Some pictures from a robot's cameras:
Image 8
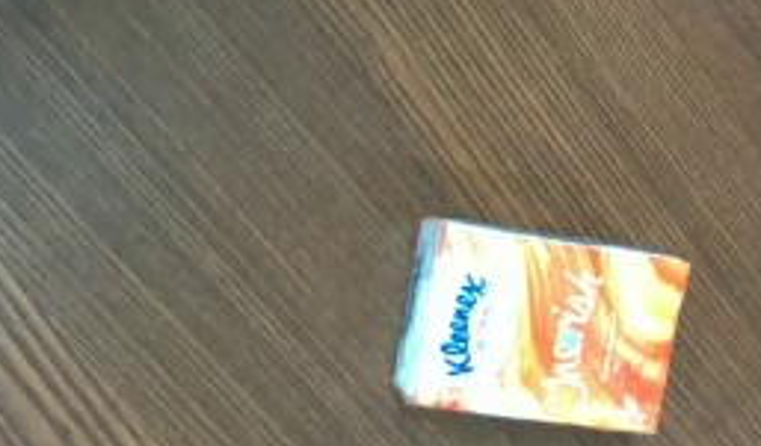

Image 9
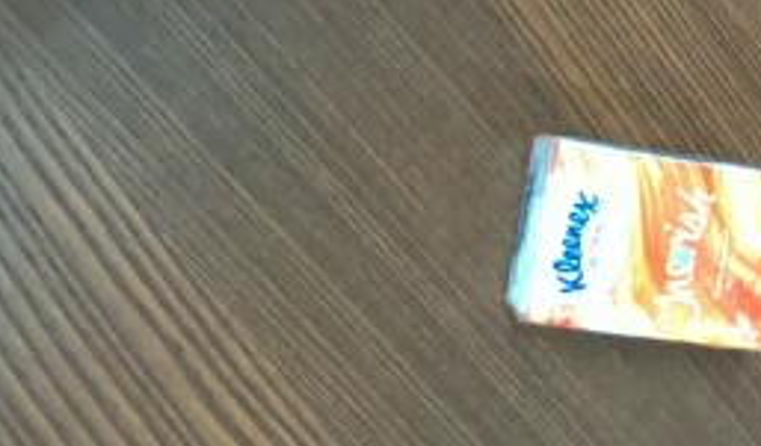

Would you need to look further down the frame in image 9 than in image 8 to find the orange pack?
no
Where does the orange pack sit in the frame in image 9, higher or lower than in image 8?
higher
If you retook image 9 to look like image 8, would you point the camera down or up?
up
